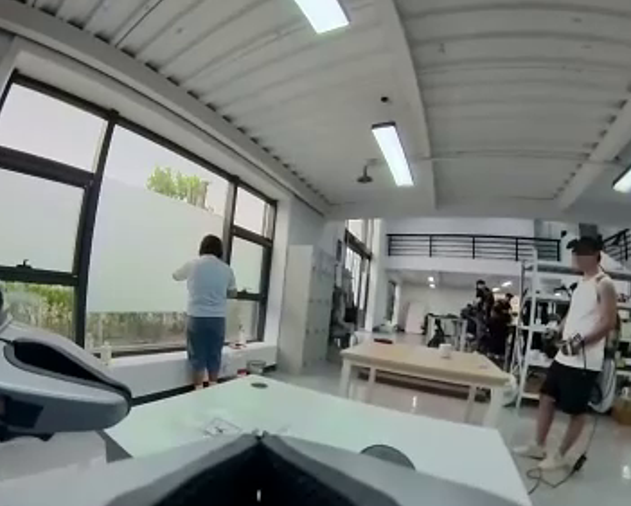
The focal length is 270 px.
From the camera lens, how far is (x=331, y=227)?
5333mm

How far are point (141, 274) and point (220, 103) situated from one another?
1.858m

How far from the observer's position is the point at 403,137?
2.968m

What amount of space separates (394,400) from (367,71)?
334.9 centimetres

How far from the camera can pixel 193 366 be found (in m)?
2.183

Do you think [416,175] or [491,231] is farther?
[491,231]

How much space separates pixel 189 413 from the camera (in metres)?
0.503

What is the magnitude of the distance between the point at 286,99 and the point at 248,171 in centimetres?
111.2

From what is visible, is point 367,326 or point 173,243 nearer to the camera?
point 173,243

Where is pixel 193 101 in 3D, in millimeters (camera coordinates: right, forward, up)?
(-1104, 2339, 1503)

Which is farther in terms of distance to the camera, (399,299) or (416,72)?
(399,299)

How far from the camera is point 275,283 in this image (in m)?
3.922

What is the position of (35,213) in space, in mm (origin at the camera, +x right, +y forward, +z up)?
(-2027, 1379, 401)

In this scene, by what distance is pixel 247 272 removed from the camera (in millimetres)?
3645

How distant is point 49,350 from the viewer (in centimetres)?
12.6

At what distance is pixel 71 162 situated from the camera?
1.641 m

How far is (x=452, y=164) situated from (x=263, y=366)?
3.403 m

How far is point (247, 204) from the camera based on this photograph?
3.727 metres

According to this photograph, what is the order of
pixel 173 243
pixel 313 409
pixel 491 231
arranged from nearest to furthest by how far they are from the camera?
pixel 313 409 < pixel 173 243 < pixel 491 231

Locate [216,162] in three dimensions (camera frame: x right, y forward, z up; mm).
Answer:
(-1139, 3081, 1106)

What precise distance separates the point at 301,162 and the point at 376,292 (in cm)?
298.8

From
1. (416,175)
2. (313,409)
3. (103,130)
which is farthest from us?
(416,175)

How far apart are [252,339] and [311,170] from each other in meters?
2.591
